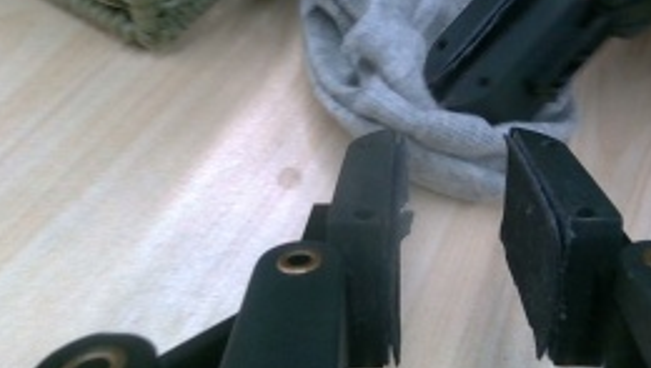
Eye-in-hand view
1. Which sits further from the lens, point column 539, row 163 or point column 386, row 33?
point column 386, row 33
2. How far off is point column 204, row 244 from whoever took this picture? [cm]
roughly 13.3cm
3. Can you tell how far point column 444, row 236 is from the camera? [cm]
roughly 14.1cm
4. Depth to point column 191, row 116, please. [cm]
roughly 14.8cm
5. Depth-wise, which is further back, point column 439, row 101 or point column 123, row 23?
point column 123, row 23
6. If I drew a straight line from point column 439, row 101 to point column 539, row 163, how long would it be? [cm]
roughly 4.2cm
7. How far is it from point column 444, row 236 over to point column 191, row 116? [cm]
roughly 7.4cm
